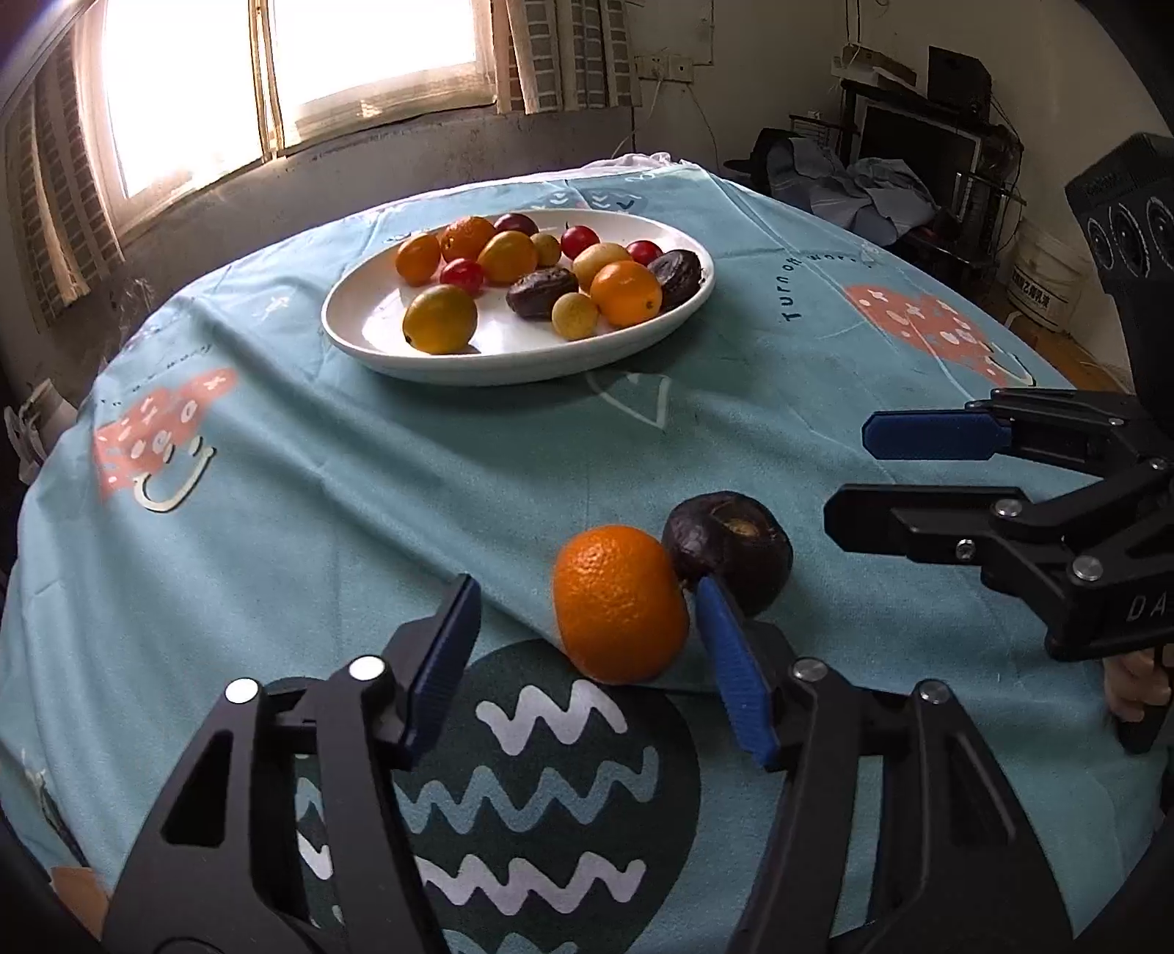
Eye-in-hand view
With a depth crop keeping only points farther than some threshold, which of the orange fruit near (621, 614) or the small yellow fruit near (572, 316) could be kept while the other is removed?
The small yellow fruit.
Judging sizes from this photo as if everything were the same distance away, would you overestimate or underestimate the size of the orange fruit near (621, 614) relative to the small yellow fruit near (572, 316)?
Overestimate.
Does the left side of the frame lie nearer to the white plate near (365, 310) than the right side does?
Yes.
